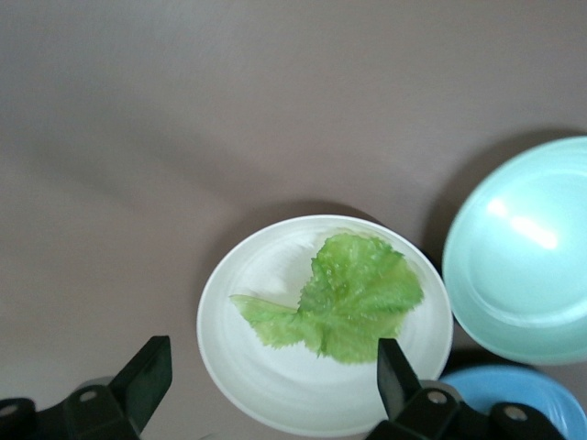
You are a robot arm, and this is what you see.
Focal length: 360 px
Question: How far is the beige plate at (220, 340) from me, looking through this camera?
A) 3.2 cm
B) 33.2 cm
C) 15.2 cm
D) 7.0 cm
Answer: B

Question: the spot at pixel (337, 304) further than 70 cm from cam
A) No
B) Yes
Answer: A

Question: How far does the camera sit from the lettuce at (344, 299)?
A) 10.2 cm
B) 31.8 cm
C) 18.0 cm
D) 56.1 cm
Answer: B

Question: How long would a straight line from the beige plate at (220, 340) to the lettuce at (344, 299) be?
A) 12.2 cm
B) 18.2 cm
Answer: A

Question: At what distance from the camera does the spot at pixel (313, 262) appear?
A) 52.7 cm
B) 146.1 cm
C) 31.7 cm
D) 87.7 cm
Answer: C

